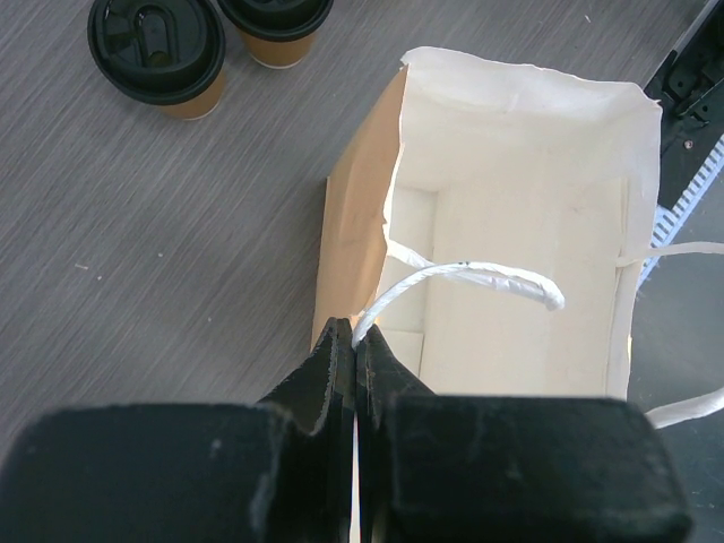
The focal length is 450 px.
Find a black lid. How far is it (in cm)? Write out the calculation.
Location: (156, 48)
Opposite edges: (92, 52), (223, 52)
Apparent size = 223 − 92 = 131 px
Physical size ≈ 8.6 cm
Depth = focal length × physical size ÷ apparent size = 450 × 8.6 ÷ 131 = 29.5 cm
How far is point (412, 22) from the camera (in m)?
0.428
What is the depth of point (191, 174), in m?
0.401
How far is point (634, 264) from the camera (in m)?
0.190
